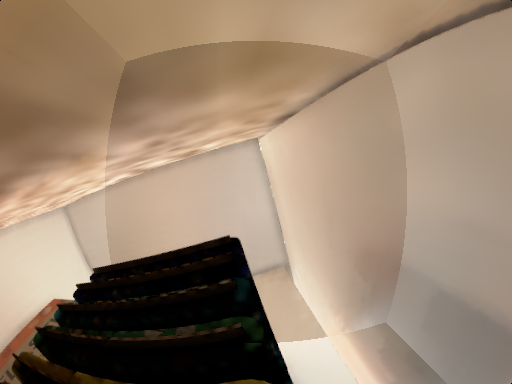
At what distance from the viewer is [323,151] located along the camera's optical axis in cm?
18.3

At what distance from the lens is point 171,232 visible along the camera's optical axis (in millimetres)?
454

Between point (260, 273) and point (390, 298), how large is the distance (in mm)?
428

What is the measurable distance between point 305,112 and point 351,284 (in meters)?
0.20

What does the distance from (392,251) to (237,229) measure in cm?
40.0

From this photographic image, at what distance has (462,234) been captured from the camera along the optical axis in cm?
5.4

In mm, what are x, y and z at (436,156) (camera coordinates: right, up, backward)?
(90, 18, -65)

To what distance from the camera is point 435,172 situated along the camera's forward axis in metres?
0.07

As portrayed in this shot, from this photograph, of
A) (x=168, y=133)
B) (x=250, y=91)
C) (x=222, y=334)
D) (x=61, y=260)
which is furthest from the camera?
(x=61, y=260)

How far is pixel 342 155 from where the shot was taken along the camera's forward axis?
0.501ft

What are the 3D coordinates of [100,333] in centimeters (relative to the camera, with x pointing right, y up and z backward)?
(-8.8, -8.0, -6.2)

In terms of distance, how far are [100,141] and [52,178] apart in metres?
0.09

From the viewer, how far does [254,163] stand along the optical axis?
46.5 centimetres

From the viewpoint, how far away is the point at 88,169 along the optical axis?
152mm

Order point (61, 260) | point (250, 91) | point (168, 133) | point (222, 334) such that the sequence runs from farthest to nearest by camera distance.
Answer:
point (61, 260)
point (168, 133)
point (250, 91)
point (222, 334)

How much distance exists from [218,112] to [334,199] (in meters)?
0.14

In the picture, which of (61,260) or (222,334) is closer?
(222,334)

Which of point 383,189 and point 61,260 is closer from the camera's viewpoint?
point 383,189

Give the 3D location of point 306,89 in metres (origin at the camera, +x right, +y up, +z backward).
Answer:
(0.040, 0.081, -0.134)

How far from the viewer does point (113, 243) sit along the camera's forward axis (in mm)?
428

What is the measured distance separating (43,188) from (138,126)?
15.9 centimetres

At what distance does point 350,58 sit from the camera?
8.0 cm

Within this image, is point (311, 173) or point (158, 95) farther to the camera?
point (311, 173)
